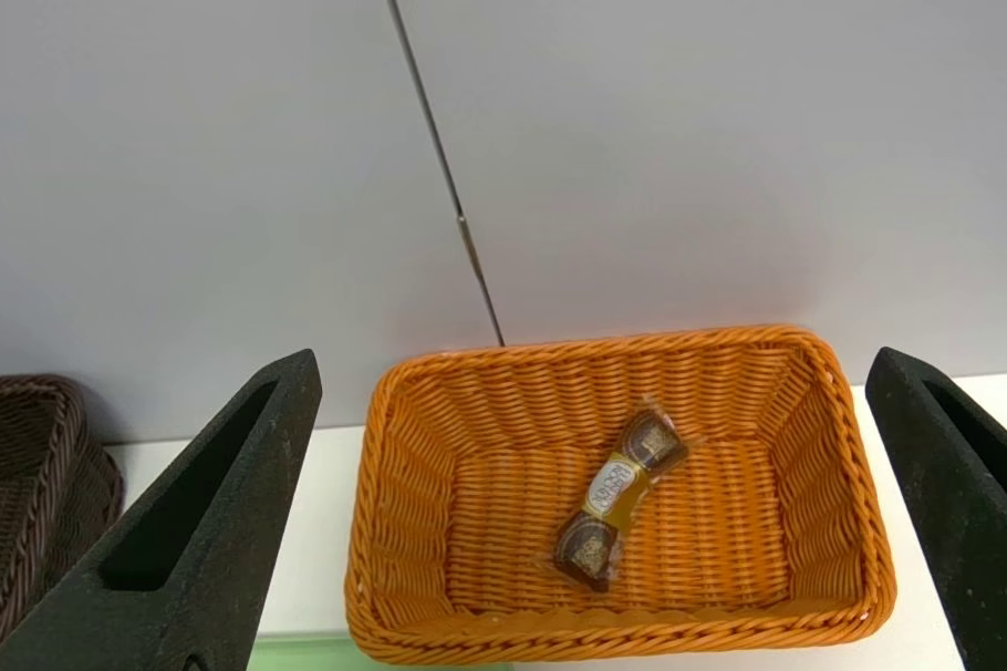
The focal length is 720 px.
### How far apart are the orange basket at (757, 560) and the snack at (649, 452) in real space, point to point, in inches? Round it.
4 inches

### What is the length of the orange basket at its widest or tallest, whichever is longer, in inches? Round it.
12 inches

